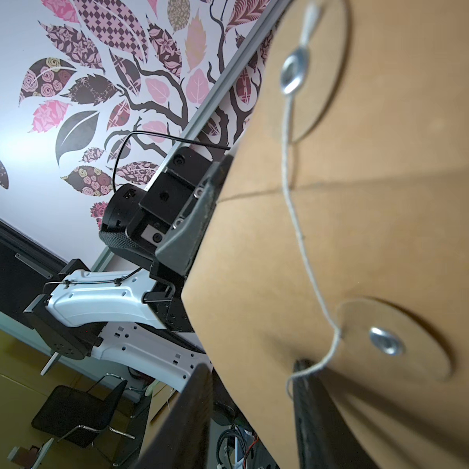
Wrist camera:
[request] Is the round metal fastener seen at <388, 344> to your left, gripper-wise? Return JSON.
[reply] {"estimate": false}
